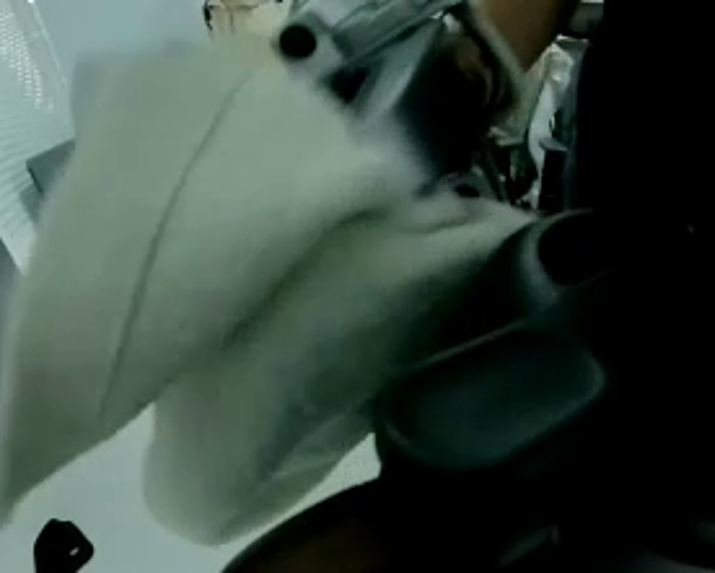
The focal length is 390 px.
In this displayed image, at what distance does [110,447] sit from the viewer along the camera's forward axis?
0.308 meters

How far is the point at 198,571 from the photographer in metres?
0.205

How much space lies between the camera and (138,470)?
0.283m

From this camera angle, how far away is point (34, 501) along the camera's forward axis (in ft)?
0.807

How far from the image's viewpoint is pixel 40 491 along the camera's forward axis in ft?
0.845

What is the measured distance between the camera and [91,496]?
25.6cm

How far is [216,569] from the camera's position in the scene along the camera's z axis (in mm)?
208

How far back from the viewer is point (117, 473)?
0.918 ft
